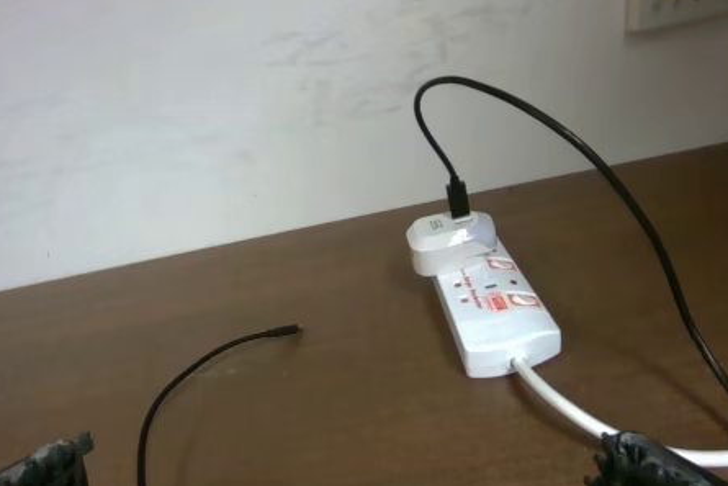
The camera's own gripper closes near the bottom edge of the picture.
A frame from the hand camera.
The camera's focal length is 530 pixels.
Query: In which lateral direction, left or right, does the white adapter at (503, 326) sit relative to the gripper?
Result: right
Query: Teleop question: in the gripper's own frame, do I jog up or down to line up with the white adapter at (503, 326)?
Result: down
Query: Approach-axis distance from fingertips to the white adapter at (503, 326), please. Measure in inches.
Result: 9.1
